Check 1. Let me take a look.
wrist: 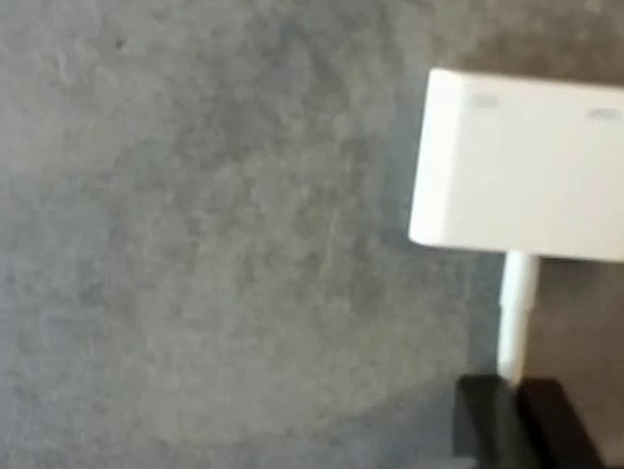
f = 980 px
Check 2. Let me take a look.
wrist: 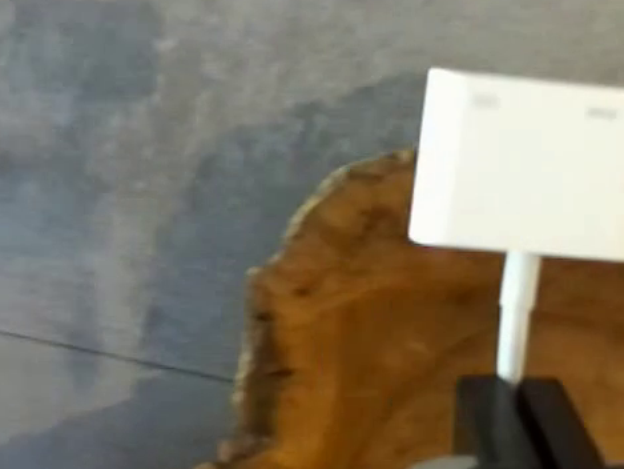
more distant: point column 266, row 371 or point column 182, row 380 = Point column 182, row 380
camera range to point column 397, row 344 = 0.303 meters
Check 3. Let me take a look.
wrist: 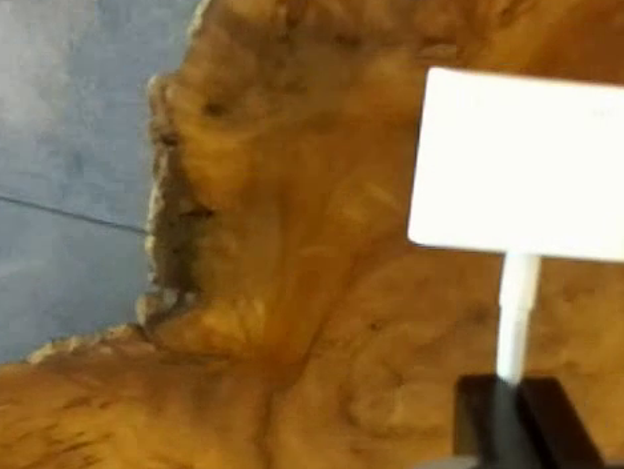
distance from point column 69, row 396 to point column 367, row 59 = 0.123 meters
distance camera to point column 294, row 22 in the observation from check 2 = 0.286 meters
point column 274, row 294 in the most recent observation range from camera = 0.259 meters
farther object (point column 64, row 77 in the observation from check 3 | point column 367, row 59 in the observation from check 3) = Point column 64, row 77 in the observation from check 3
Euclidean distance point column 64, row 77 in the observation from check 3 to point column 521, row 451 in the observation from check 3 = 0.176 meters
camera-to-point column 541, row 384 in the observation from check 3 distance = 0.160 meters
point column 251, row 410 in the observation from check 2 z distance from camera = 0.276 meters
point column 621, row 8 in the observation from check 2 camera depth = 0.291 meters
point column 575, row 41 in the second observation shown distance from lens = 0.294 meters
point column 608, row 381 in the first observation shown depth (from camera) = 0.172 meters
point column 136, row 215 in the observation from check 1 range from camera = 0.160 meters
